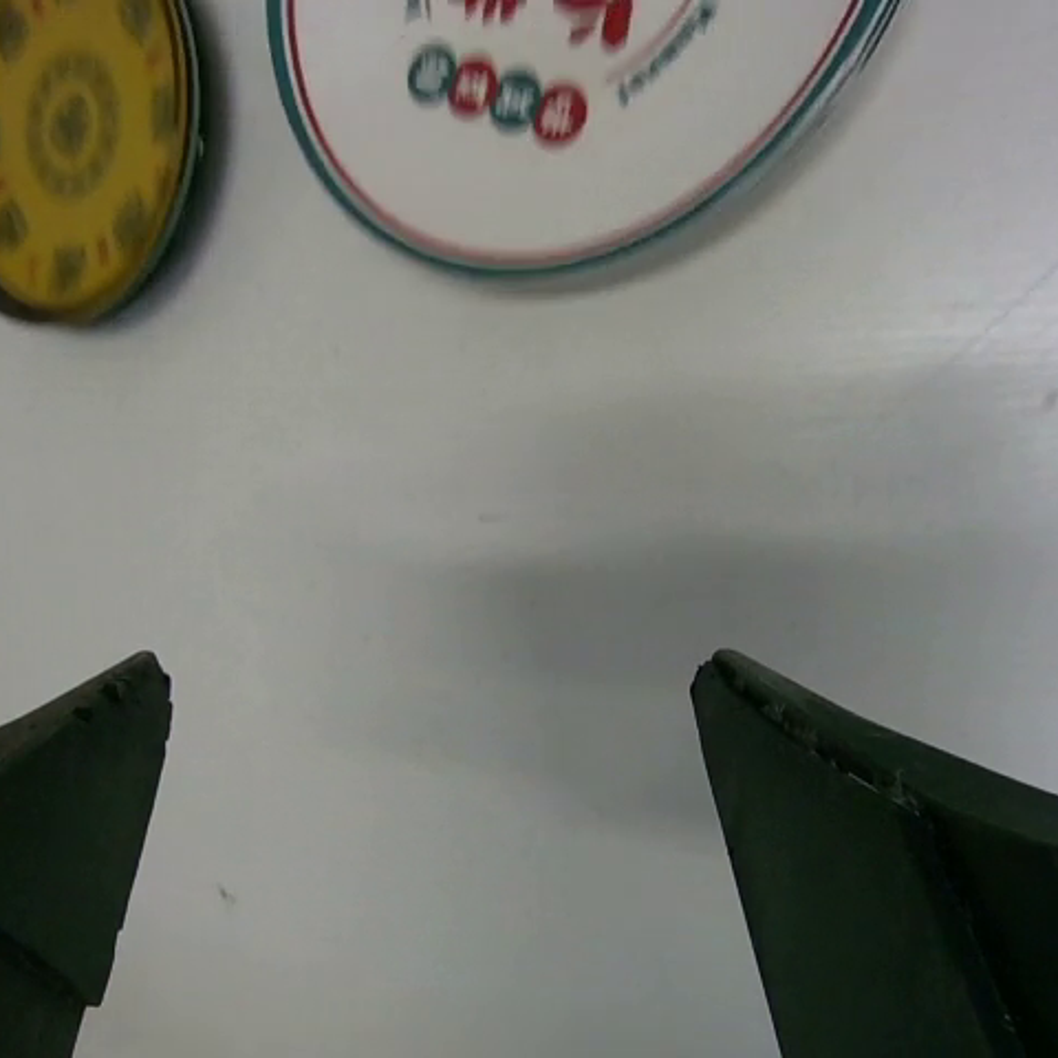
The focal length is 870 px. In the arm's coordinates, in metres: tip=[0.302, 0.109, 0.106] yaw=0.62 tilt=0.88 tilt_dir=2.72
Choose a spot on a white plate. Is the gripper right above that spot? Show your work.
White plate: at (501, 133)
Spot straight below the gripper: (641, 581)
Offset right in the picture ≈ -0.039 m
Offset up in the picture ≈ 0.130 m
Picture right, in the arm's axes = (cos(yaw), sin(yaw)) = (cos(0.62), sin(0.62)) = (0.814, 0.581)
Picture up, in the arm's axes = (-sin(yaw), cos(yaw)) = (-0.581, 0.814)
Move = offset right × picture right + offset up × picture up = -0.039 × (0.814, 0.581) + 0.130 × (-0.581, 0.814) = (-0.107, 0.083) m
New position = tip + move = (0.302, 0.109) + (-0.107, 0.083) = (0.195, 0.192) m
Distance to move = √((-0.107)² + 0.083²) = 0.135 m
Lined up (within 0.02 m)? 0.135 ≥ 0.02, so no
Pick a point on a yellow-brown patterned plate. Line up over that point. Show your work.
Yellow-brown patterned plate: at (60, 100)
Spot straight below the gripper: (641, 581)
Offset right in the picture ≈ -0.223 m
Offset up in the picture ≈ 0.174 m
Picture right, in the arm's axes = (cos(yaw), sin(yaw)) = (cos(0.62), sin(0.62)) = (0.814, 0.581)
Picture up, in the arm's axes = (-sin(yaw), cos(yaw)) = (-0.581, 0.814)
Move = offset right × picture right + offset up × picture up = -0.223 × (0.814, 0.581) + 0.174 × (-0.581, 0.814) = (-0.283, 0.012) m
New position = tip + move = (0.302, 0.109) + (-0.283, 0.012) = (0.019, 0.121) m
Distance to move = √((-0.283)² + 0.012²) = 0.283 m
Lined up before the move (within 0.02 m)? 0.283 ≥ 0.02, so no
